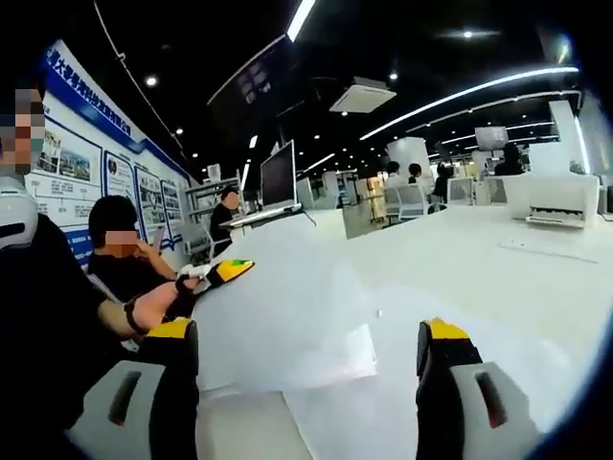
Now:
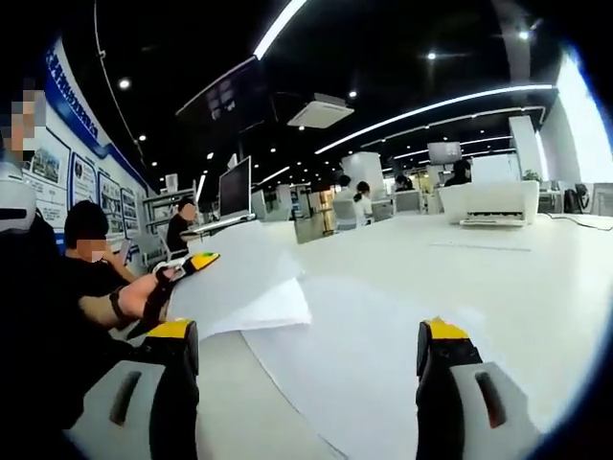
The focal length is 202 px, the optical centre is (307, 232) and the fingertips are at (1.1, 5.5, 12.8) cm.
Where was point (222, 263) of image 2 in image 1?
[257, 273]
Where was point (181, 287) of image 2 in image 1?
[205, 302]
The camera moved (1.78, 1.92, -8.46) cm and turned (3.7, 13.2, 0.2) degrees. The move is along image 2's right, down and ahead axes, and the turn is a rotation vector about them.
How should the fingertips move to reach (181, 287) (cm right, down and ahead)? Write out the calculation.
In image 1: (205, 302)
Lens distortion: too large to triangulate
Depth ≈ 27.7 cm
Right of the camera ≈ -20.6 cm
Down from the camera ≈ 9.0 cm
From the fingertips = (right, down, depth) − fingertips = (-20.6, 9.0, 27.7) − (1.1, 5.5, 12.8) = (-21.7, 3.5, 14.9) cm
Between the fingers? no
